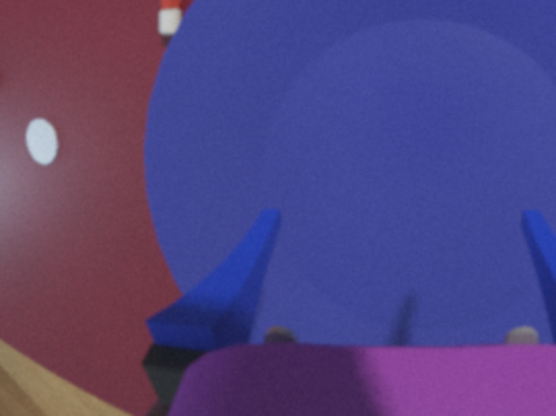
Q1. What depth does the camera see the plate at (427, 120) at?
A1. The camera is 0.200 meters from the plate at (427, 120).

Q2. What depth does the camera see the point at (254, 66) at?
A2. The camera is 0.212 meters from the point at (254, 66).

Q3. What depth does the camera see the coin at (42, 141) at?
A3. The camera is 0.276 meters from the coin at (42, 141).

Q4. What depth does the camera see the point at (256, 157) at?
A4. The camera is 0.229 meters from the point at (256, 157).

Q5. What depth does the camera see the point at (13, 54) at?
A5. The camera is 0.269 meters from the point at (13, 54).

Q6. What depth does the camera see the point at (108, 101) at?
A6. The camera is 0.254 meters from the point at (108, 101).

